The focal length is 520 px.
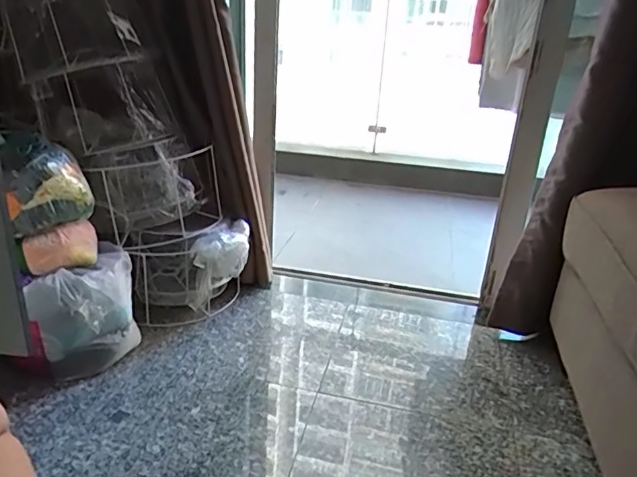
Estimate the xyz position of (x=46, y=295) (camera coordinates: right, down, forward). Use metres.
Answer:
(-0.533, 0.112, 1.005)

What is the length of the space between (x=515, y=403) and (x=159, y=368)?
76.1 cm

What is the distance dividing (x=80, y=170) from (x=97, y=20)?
0.335 meters

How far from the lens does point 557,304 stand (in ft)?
3.917

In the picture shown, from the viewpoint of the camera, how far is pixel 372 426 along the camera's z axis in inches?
39.93

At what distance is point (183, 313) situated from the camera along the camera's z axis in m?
1.301

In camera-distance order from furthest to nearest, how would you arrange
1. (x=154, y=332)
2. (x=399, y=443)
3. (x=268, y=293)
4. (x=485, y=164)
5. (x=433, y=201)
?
(x=485, y=164)
(x=433, y=201)
(x=268, y=293)
(x=154, y=332)
(x=399, y=443)

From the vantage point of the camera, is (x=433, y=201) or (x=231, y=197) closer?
(x=231, y=197)

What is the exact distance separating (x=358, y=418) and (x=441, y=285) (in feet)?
2.088

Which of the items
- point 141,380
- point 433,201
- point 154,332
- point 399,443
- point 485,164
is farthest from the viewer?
point 485,164

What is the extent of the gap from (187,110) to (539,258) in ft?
3.028

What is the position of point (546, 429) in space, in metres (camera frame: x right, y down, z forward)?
(0.449, 0.377, 1.033)

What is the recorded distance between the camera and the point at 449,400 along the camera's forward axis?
43.17 inches

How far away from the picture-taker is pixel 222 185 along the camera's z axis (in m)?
1.326

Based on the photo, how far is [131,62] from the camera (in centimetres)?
114.0

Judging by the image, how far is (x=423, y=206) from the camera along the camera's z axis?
78.11 inches

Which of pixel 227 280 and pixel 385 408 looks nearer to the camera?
pixel 385 408

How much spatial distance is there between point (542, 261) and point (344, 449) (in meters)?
0.647

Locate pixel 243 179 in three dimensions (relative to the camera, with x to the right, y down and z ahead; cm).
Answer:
(-19.0, -15.1, 131.3)

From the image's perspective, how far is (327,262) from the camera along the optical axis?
5.986 ft

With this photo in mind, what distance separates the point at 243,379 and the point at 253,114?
65.4 centimetres

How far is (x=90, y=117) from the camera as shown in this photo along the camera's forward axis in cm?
117.9

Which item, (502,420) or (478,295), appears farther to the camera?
(478,295)
